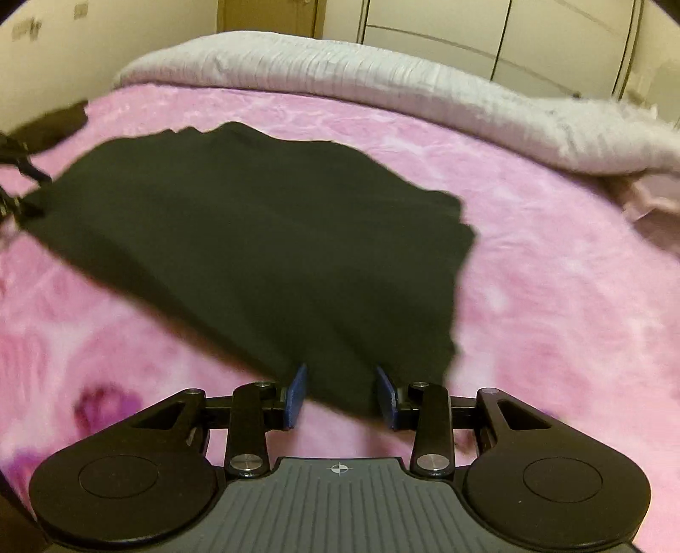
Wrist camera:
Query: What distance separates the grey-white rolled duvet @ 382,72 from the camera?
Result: Roughly 500 millimeters.
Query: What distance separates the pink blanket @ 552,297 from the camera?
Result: Roughly 224 millimeters.
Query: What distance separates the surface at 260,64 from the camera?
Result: Roughly 565 millimeters.
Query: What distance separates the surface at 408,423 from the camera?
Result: Roughly 89 millimeters.
